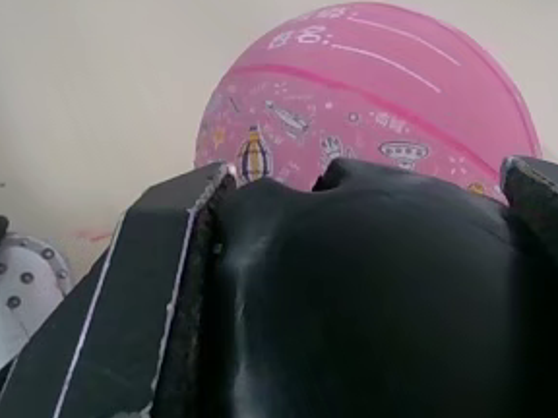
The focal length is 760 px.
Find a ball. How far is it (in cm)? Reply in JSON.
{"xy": [363, 80], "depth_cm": 32.9}
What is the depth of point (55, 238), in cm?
45.3
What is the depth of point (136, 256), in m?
0.070
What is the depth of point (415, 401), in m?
0.064
